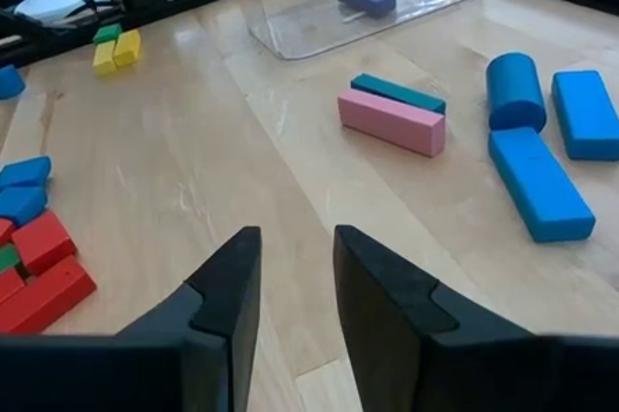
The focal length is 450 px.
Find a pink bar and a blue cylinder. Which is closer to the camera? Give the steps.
Pink bar: pixel (382, 116), depth ~ 29.5 cm
Blue cylinder: pixel (517, 108), depth ~ 26.1 cm
Depths: 26.1 < 29.5
Closer: blue cylinder
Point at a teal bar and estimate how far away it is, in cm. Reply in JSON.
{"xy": [369, 85], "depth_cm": 31.7}
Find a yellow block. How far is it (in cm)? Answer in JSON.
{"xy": [127, 51], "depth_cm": 52.0}
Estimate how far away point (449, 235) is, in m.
0.232
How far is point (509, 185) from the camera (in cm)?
24.3
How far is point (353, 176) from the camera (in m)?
0.285
